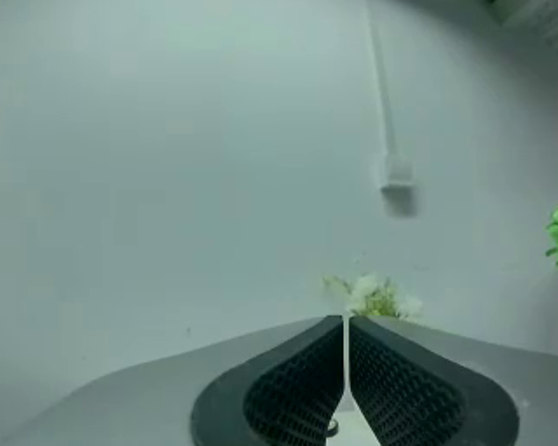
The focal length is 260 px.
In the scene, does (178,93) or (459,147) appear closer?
(178,93)

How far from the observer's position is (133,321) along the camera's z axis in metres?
0.552

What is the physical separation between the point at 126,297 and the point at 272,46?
752 millimetres

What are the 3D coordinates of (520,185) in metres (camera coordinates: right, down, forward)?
(0.952, -0.127, 0.768)

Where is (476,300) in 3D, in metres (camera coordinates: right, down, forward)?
(0.603, 0.266, 0.672)

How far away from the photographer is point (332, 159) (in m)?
0.662

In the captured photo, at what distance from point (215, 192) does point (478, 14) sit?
1.639 metres

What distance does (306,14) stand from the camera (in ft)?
2.345

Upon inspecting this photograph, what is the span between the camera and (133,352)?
1.773 feet

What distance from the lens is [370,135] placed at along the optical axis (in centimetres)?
68.8

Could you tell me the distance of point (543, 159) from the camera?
2.696ft

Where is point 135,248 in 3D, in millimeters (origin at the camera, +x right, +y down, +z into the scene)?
(-317, 60, 573)

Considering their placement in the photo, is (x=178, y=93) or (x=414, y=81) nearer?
(x=178, y=93)

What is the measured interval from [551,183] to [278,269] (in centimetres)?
130.0

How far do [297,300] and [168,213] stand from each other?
0.349 metres

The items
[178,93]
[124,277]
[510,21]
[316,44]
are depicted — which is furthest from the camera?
[510,21]

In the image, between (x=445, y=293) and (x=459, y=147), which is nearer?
(x=445, y=293)

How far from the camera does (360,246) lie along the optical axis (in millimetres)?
644

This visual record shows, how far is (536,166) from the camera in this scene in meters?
0.804

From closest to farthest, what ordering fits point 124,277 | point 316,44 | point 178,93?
1. point 124,277
2. point 178,93
3. point 316,44

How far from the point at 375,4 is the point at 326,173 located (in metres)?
0.774

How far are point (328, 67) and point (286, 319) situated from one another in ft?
2.327

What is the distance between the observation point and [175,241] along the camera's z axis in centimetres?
58.8
